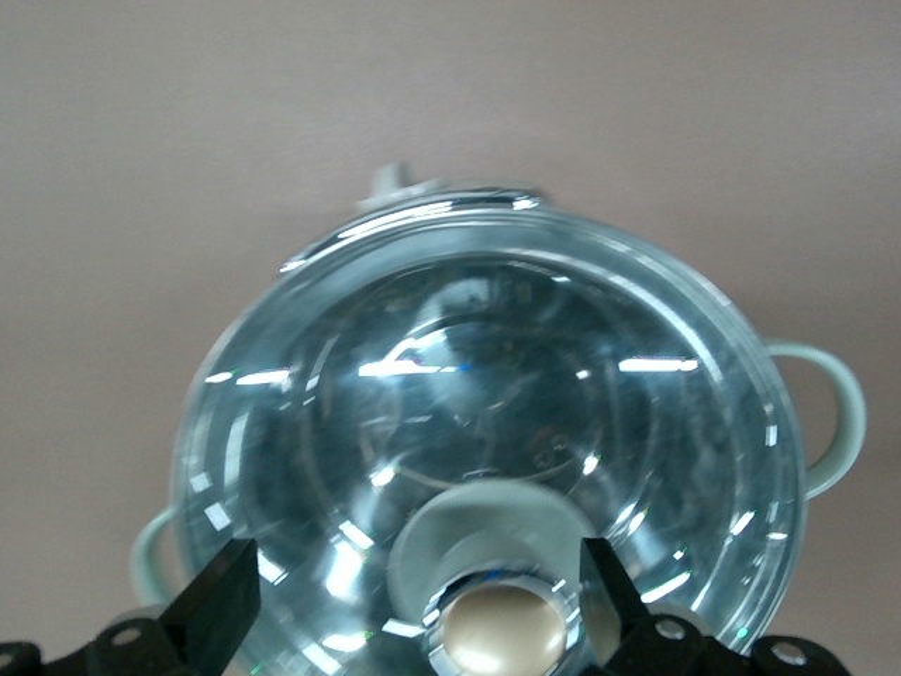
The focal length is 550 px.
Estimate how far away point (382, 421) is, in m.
0.25
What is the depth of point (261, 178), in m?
0.31
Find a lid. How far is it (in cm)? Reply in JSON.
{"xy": [483, 380], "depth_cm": 25.5}
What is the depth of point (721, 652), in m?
0.10
